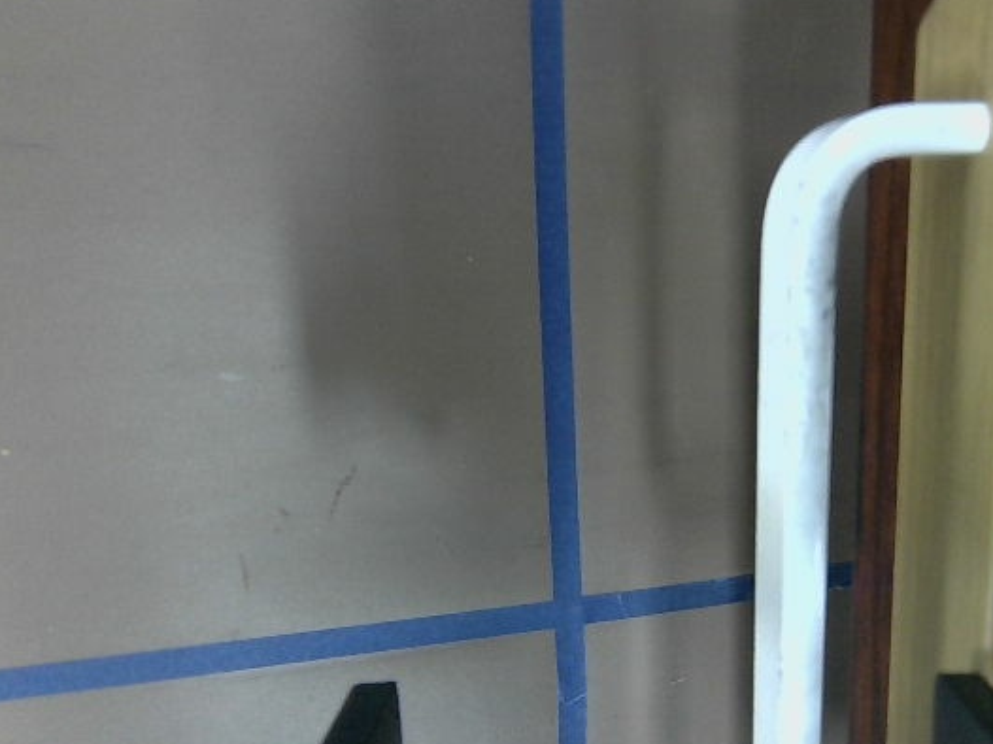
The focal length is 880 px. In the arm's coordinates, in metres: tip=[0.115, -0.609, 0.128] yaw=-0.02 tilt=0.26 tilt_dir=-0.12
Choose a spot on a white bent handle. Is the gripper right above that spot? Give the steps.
White bent handle: pixel (827, 161)
Spot straight below the gripper: (528, 502)
Error right in the picture ≈ 0.028 m
Error up in the picture ≈ 0.095 m
Picture right, in the arm's axes = (cos(yaw), sin(yaw)) = (cos(-0.02), sin(-0.02)) = (1.000, -0.020)
Picture up, in the arm's axes = (-sin(yaw), cos(yaw)) = (0.020, 1.000)
Move = error right × picture right + error up × picture up = 0.028 × (1.000, -0.020) + 0.095 × (0.020, 1.000) = (0.030, 0.094) m
New position = tip + move = (0.115, -0.609) + (0.030, 0.094) = (0.145, -0.515) m
Length of the move = √(0.030² + 0.094²) = 0.099 m
Lined up (within 0.02 m)? 0.099 ≥ 0.02, so no
